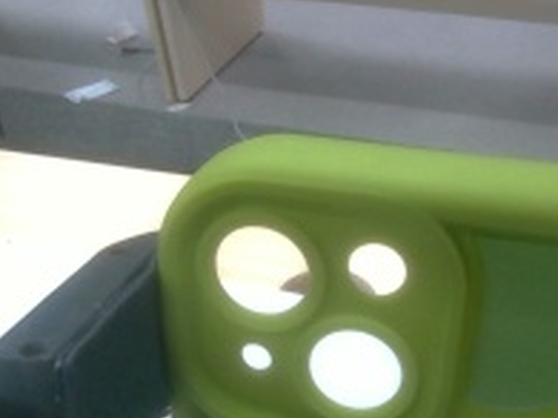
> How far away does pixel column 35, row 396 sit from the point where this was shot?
0.2 ft
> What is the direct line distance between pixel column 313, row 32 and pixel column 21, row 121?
3.2 ft
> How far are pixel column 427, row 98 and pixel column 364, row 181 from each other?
5.9 ft
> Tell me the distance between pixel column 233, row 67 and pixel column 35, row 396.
6.6 ft
